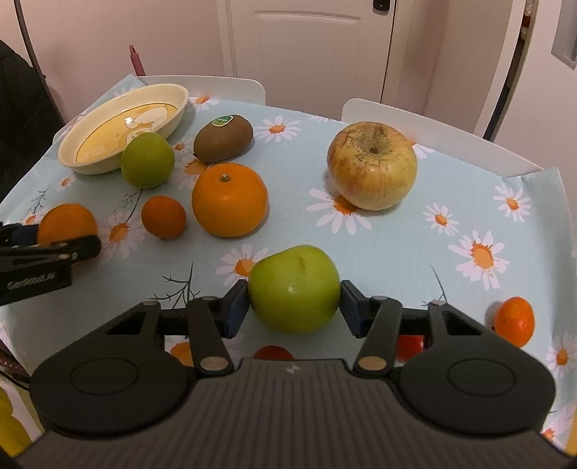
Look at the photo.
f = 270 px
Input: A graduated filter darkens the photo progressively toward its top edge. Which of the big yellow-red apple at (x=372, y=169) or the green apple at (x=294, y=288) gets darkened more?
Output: The big yellow-red apple
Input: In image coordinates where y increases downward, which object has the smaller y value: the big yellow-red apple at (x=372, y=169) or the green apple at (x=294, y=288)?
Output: The big yellow-red apple
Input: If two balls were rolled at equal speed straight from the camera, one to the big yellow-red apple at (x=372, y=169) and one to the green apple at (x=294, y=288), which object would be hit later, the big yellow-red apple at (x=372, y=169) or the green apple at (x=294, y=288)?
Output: The big yellow-red apple
